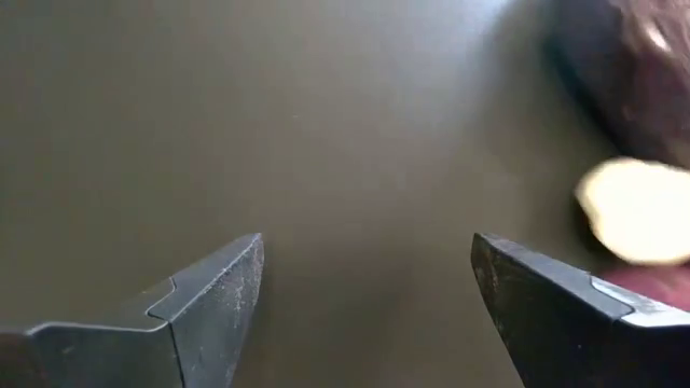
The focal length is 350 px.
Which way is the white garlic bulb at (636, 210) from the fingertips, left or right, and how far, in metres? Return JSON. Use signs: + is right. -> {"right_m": 0.083}
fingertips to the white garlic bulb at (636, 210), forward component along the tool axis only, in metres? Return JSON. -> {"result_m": 0.007}
